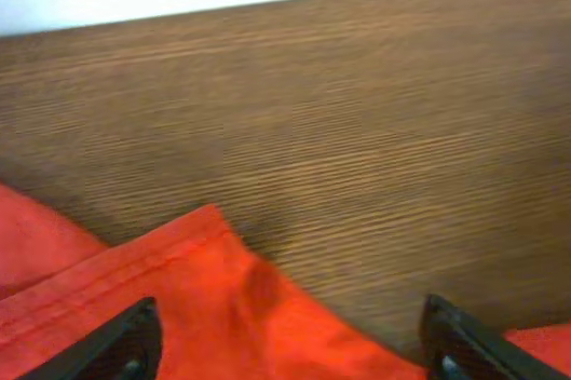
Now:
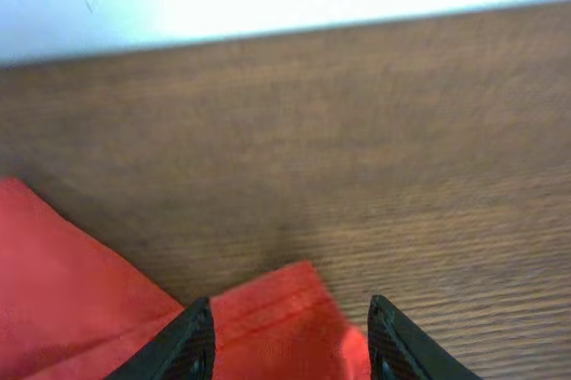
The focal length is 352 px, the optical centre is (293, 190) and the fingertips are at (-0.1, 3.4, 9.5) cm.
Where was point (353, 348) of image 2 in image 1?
[251, 266]
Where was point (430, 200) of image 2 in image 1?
[311, 149]
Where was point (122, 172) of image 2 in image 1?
[49, 141]
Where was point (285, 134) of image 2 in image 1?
[192, 101]
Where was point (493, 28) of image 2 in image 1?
[365, 9]
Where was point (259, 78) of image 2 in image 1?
[167, 53]
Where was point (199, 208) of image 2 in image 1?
[120, 168]
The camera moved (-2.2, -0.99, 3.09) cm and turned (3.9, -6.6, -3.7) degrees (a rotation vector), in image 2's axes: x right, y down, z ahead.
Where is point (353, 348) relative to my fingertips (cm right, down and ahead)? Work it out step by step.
Same point in image 1: (251, 266)
Lens distortion: small
Without the rotation = (251, 266) rotated by (-3.9, 6.6, 3.7) degrees = (286, 289)
Disparity in x = 286 - 353 = -67 px
Pixels from centre = 286 - 293 = -7 px
Depth = (focal length × move right - pixels from centre × move ahead) / disparity = (352 × (-2.2) - (-7) × 3.09) / (-67) = (-774.4 - (-21.63)) / (-67) = -752.77 / (-67) = 11.2 cm
Right of the camera = (x - centre x) × depth / focal length = (353 - 293) × 11.2 / 352 = 1.9 cm
Down from the camera = (y - centre y) × depth / focal length = (348 - 190) × 11.2 / 352 = 5.0 cm
Offset = (right, down, depth) - fingertips = (1.9, 5.0, 11.2) - (-0.1, 3.4, 9.5) = (2.0, 1.6, 1.7) cm
Between the fingers? no
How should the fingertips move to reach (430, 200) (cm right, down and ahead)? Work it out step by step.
Same point in image 1: (311, 149)
Lens distortion: small
Without the rotation = (311, 149) rotated by (-3.9, 6.6, 3.7) degrees = (354, 175)
Disparity in x = 354 - 430 = -76 px
Pixels from centre = 354 - 293 = 61 px
Depth = (focal length × move right - pixels from centre × move ahead) / disparity = (352 × (-2.2) - 61 × 3.09) / (-76) = (-774.4 - 188.49) / (-76) = -962.89 / (-76) = 12.7 cm
Right of the camera = (x - centre x) × depth / focal length = (430 - 293) × 12.7 / 352 = 4.9 cm
Down from the camera = (y - centre y) × depth / focal length = (200 - 190) × 12.7 / 352 = 0.4 cm
Offset = (right, down, depth) - fingertips = (4.9, 0.4, 12.7) - (-0.1, 3.4, 9.5) = (5.0, -3.0, 3.2) cm
Between the fingers? no
